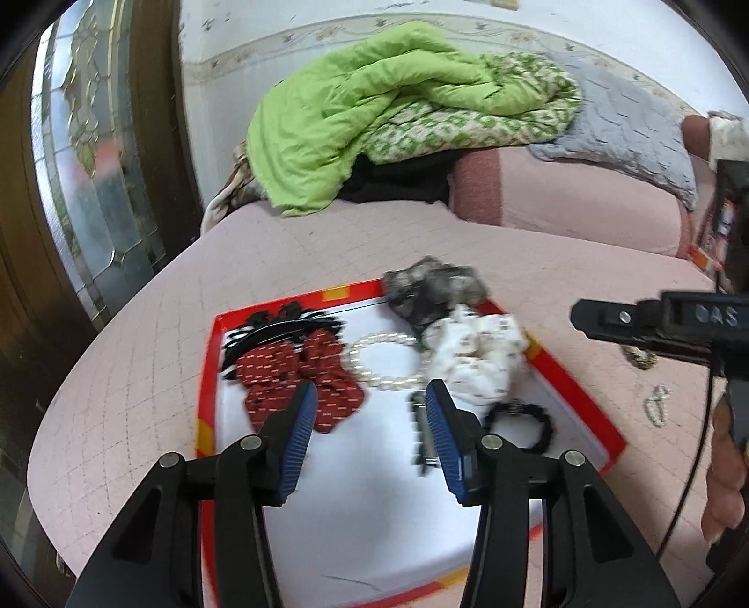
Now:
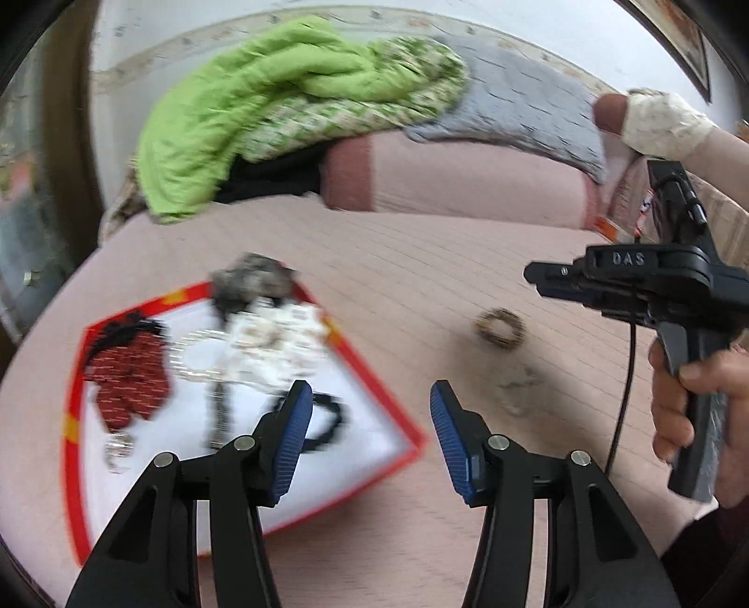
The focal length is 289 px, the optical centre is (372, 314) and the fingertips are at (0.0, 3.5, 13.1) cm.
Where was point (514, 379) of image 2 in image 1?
[653, 396]
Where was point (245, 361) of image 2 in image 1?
[462, 371]
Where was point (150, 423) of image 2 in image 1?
[330, 437]
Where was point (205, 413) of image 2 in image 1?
[411, 426]
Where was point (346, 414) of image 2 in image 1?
[554, 425]
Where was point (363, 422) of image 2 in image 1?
[569, 433]
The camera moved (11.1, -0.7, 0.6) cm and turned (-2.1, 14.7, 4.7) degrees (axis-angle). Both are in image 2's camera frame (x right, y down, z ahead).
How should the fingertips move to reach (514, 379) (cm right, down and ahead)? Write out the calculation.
In image 1: (653, 396)
Lens distortion: too large to triangulate
Depth by eye ≈ 25.1 cm
Right of the camera ≈ 13.8 cm
Down from the camera ≈ 6.3 cm
From the fingertips = (right, down, depth) − fingertips = (13.8, 6.3, 25.1) − (0.0, 3.5, 13.1) = (13.8, 2.8, 12.0) cm
If I closed now, would that point be between the fingertips? no
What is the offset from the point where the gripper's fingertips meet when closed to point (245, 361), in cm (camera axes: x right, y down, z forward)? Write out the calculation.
In image 1: (462, 371)
Lens distortion: too large to triangulate
Depth by eye ≈ 20.3 cm
Right of the camera ≈ -9.6 cm
Down from the camera ≈ 3.6 cm
From the fingertips = (right, down, depth) − fingertips = (-9.6, 3.6, 20.3) − (0.0, 3.5, 13.1) = (-9.6, 0.1, 7.2) cm
If I closed now, would that point be between the fingertips? no
